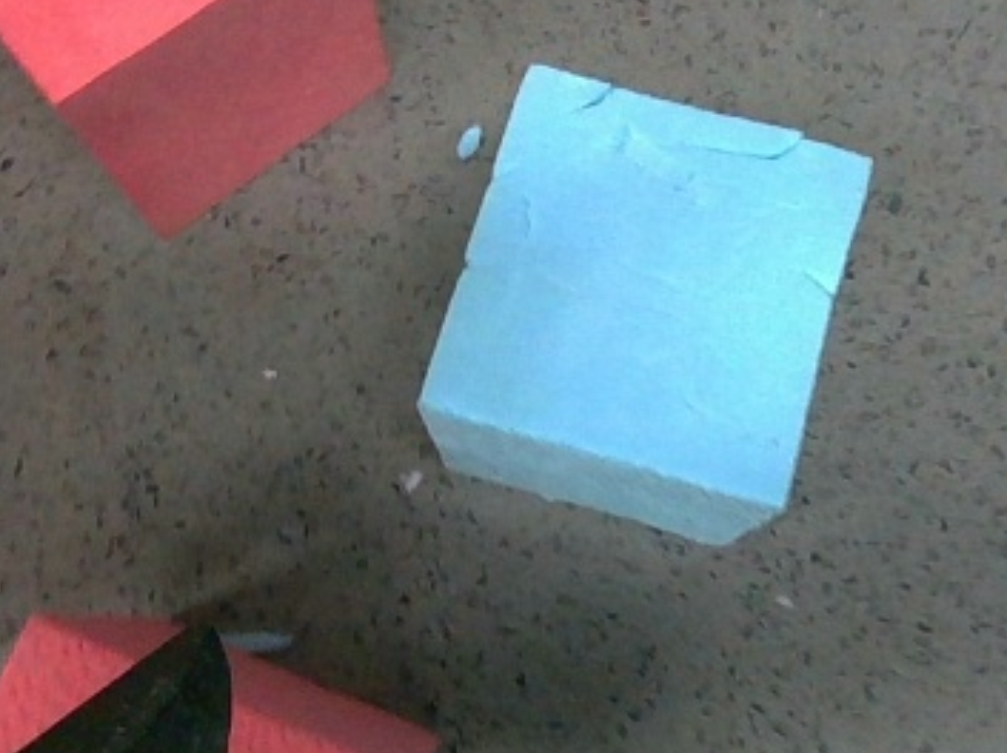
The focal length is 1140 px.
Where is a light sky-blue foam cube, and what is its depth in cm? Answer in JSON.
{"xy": [634, 332], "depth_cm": 17.6}
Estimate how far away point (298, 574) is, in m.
0.222
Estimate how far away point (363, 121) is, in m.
0.241
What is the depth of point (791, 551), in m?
0.231
